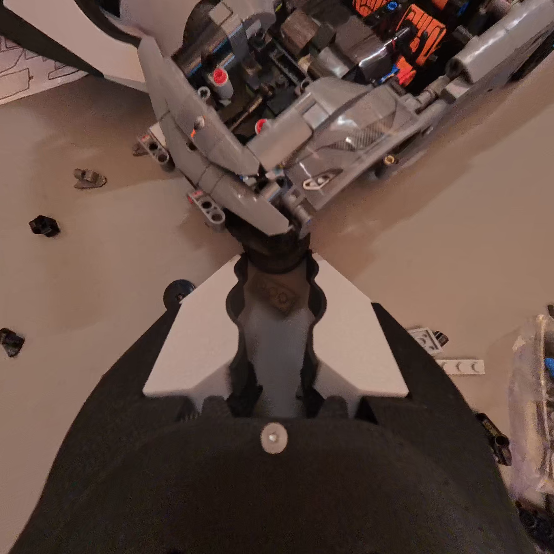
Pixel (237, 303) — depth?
Roughly 10.3 cm.

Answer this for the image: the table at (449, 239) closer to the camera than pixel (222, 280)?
Nope.

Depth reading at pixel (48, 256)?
Roughly 17.6 cm.

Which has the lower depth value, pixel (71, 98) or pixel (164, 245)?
Pixel (164, 245).

